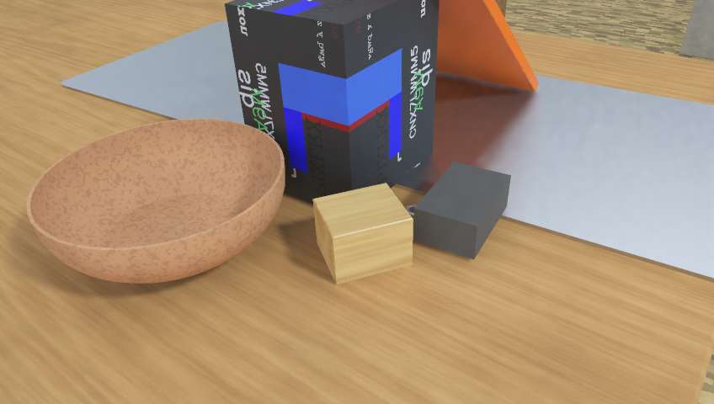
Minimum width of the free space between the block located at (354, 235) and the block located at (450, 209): 0.8 cm
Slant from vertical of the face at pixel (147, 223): 90 deg
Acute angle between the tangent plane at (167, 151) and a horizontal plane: 65 deg
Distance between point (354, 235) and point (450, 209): 5.5 cm
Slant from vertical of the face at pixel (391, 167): 0 deg
